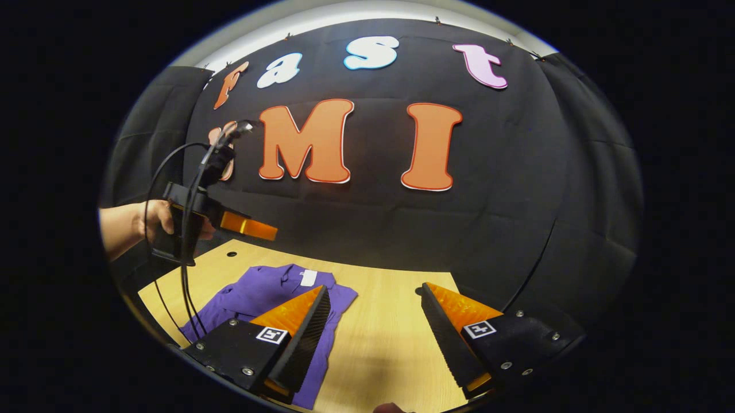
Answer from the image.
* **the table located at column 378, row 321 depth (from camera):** 43.4 cm.
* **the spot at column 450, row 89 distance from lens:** 40.7 cm.
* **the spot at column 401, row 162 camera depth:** 52.8 cm.
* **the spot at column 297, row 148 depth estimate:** 54.0 cm.
